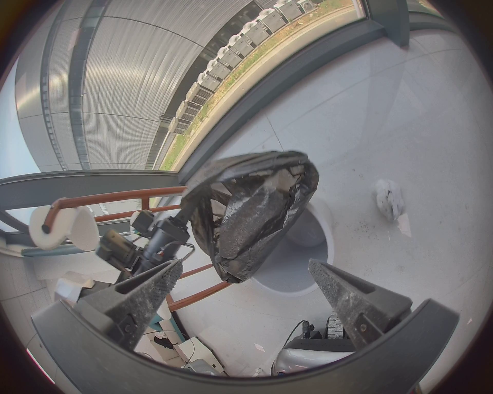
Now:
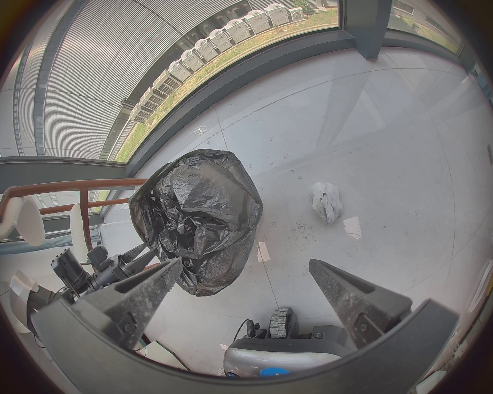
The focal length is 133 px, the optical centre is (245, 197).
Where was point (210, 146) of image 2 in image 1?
[265, 150]
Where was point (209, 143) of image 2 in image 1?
[264, 147]
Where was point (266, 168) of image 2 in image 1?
[327, 168]
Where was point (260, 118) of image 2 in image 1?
[314, 118]
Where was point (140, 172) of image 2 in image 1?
[192, 179]
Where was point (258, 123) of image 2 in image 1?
[313, 123]
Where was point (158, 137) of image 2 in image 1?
[210, 145]
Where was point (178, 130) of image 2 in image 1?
[229, 137]
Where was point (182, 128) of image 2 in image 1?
[233, 135]
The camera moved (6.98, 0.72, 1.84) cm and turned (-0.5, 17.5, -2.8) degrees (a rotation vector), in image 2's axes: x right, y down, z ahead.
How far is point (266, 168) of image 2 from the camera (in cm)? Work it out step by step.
Same point in image 1: (327, 168)
Lens distortion: too large to triangulate
Depth ≈ 41.5 cm
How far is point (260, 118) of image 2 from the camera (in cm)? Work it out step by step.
Same point in image 1: (314, 118)
Lens distortion: too large to triangulate
Depth ≈ 41.4 cm
